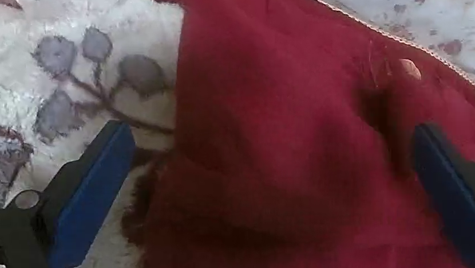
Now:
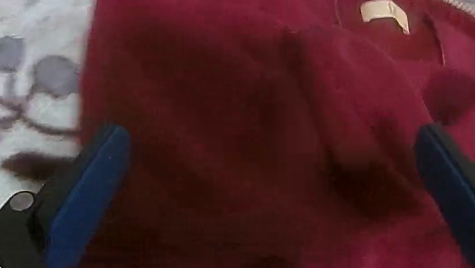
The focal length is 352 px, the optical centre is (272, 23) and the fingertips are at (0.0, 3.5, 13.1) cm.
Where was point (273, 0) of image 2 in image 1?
[326, 45]
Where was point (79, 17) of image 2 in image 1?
[162, 26]
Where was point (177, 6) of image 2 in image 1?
[261, 35]
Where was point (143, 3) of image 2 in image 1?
[240, 28]
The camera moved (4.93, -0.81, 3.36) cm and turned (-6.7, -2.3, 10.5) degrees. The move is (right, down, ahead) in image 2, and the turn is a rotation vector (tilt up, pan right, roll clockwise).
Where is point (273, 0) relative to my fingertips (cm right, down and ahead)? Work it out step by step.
In image 1: (326, 45)
Lens distortion: small
Without the rotation = (326, 45) rotated by (6.7, 2.3, -10.5) degrees = (340, -8)
Parallax in x = 340 - 273 = 67 px
Pixels from centre = 340 - 272 = 68 px
Depth = (focal length * move right - pixels from centre * move ahead) / parallax = (352 * 4.93 - 68 * 3.36) / 67 = (1735.36 - 228.48) / 67 = 1506.88 / 67 = 22.5 cm
Right of the camera = (x - centre x) * depth / focal length = (273 - 272) * 22.5 / 352 = 0.1 cm
Down from the camera = (y - centre y) * depth / focal length = (0 - 23) * 22.5 / 352 = -1.5 cm
From the fingertips = (right, down, depth) - fingertips = (0.1, -1.5, 22.5) - (0.0, 3.5, 13.1) = (0.1, -5.0, 9.4) cm
If I closed now, would that point be between the fingertips? no
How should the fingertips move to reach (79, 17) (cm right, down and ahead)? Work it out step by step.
In image 1: (162, 26)
Lens distortion: too large to triangulate
Depth by eye ≈ 17.9 cm
Right of the camera ≈ -11.0 cm
Down from the camera ≈ -0.4 cm
From the fingertips = (right, down, depth) - fingertips = (-11.0, -0.4, 17.9) - (0.0, 3.5, 13.1) = (-11.0, -3.9, 4.8) cm
If I closed now, would that point be between the fingertips? no
